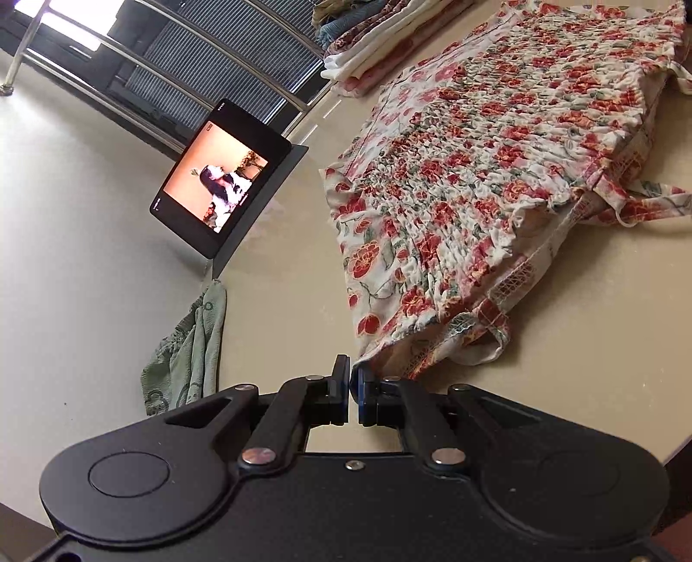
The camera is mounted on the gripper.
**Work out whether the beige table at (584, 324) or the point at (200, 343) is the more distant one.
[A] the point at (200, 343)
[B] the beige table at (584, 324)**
[A]

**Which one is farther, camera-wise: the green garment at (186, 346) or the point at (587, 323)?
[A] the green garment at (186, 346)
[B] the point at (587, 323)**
[A]

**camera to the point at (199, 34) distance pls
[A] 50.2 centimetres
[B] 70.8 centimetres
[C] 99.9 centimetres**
[A]

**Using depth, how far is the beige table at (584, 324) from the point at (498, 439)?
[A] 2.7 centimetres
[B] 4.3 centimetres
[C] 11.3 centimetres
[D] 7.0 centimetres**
[D]

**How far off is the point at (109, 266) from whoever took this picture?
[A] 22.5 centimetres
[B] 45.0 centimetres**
[B]

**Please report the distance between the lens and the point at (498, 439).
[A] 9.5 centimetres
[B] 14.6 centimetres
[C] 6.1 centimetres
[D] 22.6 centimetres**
[C]

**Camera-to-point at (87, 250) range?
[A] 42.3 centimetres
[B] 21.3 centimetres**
[A]

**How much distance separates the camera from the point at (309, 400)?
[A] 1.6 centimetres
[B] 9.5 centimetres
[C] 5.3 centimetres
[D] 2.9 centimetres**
[B]

